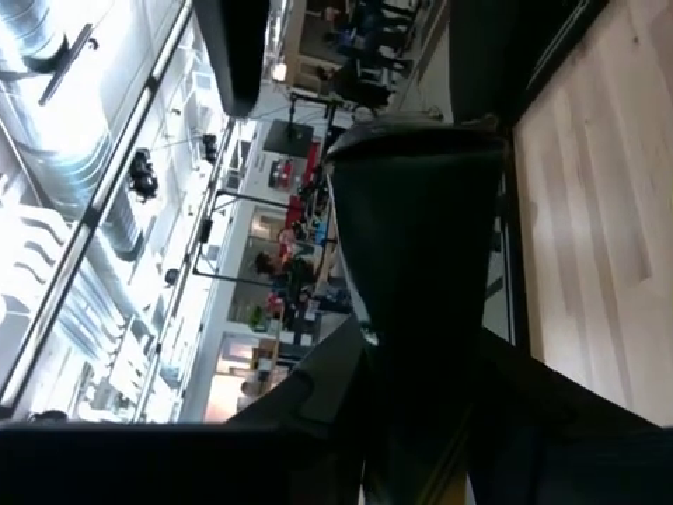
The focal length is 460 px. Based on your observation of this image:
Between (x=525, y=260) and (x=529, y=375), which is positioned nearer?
(x=529, y=375)

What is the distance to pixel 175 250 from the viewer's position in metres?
4.732

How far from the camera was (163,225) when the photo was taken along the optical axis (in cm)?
463.0

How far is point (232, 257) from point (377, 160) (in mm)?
4801

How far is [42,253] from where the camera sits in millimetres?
2990

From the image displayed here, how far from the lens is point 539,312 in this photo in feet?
1.650

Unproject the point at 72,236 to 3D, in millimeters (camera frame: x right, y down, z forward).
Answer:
(-1794, -110, 3239)

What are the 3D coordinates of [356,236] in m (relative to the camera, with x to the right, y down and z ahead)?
(0.003, -0.002, 0.062)

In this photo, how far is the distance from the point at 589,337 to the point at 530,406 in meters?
0.413

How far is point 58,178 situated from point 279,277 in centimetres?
196.6

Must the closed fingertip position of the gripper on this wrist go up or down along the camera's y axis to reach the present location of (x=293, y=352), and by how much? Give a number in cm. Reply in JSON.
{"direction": "down", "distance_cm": 97.2}

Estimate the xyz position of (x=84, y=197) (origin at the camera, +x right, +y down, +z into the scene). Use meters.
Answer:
(-1.855, -0.410, 3.513)

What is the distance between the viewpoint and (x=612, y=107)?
445 mm

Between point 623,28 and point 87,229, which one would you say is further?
point 87,229

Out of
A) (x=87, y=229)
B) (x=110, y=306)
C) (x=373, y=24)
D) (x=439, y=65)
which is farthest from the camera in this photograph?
(x=373, y=24)

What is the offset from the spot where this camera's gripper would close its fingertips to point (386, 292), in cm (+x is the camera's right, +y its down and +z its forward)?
(-1.2, -1.4, -4.3)

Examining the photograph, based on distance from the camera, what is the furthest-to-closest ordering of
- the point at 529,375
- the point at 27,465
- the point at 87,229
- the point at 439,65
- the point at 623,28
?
the point at 439,65 → the point at 87,229 → the point at 623,28 → the point at 529,375 → the point at 27,465

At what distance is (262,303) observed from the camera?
4.678 metres

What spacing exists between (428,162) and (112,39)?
13.956 feet

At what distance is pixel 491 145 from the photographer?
0.194 feet

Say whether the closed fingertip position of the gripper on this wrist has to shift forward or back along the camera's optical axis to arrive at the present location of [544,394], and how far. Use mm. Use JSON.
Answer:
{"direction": "back", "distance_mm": 44}

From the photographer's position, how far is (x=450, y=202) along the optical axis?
0.060 metres

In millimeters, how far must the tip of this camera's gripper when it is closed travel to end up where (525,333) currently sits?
464

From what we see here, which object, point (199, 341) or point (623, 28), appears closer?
point (623, 28)

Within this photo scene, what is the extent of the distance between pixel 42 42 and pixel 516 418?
347.4 cm

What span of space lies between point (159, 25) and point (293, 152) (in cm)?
164.6

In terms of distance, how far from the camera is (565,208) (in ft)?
1.615
